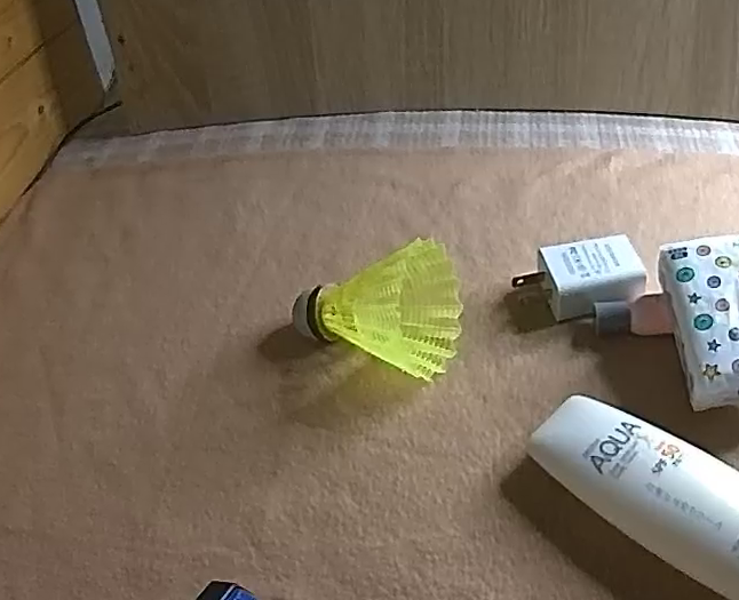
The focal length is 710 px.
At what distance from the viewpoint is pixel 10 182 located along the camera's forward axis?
526 millimetres

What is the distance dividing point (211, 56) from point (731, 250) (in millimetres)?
407

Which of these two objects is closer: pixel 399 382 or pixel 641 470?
pixel 641 470

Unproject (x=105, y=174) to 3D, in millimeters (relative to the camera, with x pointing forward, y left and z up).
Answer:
(529, 214, 102)

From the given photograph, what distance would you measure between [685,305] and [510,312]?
3.68 inches

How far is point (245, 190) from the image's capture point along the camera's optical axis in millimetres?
470

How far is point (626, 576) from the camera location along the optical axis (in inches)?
9.41

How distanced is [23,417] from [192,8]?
0.317m

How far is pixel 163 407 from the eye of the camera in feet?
1.132

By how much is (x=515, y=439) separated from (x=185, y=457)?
155 millimetres

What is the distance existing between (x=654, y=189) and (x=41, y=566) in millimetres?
400

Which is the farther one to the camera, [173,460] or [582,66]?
[582,66]

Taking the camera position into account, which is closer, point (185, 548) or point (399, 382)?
point (185, 548)

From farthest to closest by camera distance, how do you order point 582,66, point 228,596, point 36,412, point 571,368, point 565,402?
point 582,66, point 36,412, point 571,368, point 565,402, point 228,596

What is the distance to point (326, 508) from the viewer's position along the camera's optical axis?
0.945ft

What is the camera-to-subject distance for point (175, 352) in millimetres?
371

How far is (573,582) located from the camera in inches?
9.54

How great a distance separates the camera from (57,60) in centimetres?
57.5

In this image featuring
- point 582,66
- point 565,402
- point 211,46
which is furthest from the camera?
point 211,46

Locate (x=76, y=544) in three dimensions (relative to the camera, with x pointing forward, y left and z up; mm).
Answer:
(297, 144, -107)

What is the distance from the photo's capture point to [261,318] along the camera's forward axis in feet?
1.237

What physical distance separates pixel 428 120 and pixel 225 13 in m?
0.178

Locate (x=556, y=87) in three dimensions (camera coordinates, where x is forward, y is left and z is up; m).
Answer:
(0.474, -0.126, 0.154)
